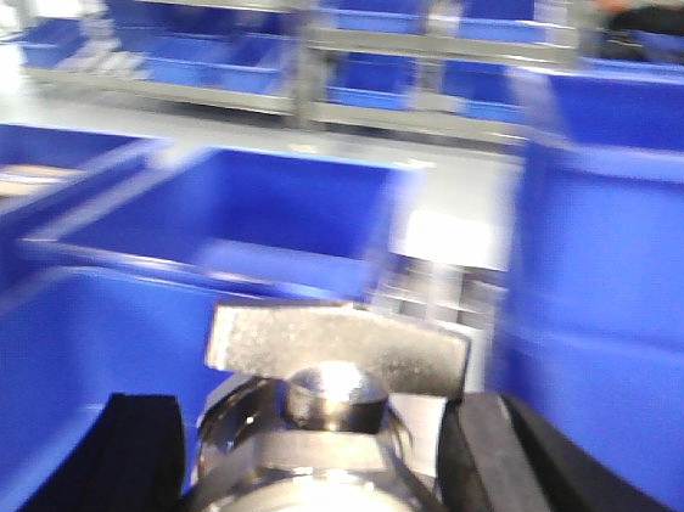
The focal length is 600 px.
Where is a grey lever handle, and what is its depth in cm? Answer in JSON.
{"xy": [270, 339], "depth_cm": 10.7}
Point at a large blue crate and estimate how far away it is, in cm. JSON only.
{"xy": [281, 225], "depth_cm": 93.4}
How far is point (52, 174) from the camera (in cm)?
102.9
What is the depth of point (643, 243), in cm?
43.9
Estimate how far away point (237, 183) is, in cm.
93.4
